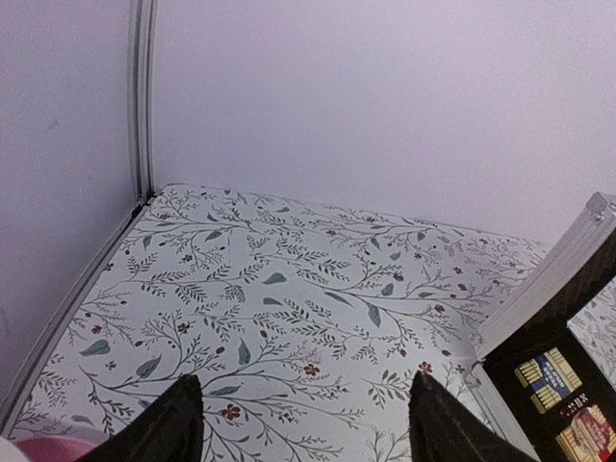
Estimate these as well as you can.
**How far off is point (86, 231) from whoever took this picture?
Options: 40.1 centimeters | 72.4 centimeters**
40.1 centimeters

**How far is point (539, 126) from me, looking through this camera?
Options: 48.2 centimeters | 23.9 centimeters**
48.2 centimeters

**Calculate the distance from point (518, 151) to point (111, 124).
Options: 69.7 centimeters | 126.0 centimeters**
69.7 centimeters

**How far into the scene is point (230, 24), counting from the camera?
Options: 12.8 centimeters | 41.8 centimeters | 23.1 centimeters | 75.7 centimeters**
41.8 centimeters

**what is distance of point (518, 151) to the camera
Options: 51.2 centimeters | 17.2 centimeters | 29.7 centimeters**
51.2 centimeters

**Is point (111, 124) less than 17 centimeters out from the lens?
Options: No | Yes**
No

